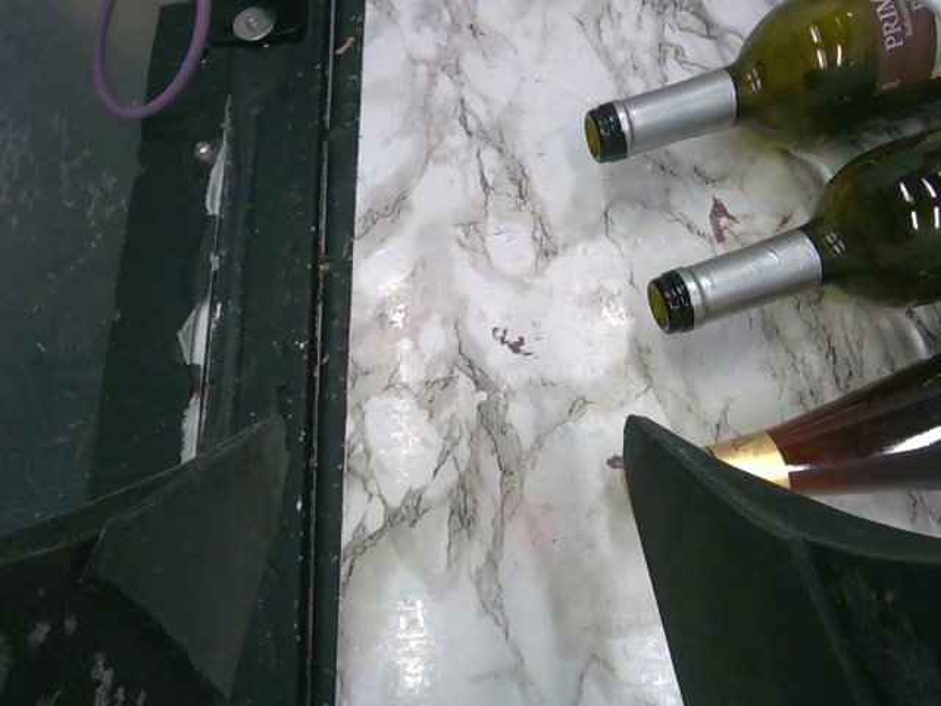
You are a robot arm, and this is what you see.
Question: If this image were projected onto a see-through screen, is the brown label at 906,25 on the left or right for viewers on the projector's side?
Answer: right

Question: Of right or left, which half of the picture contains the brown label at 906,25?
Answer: right

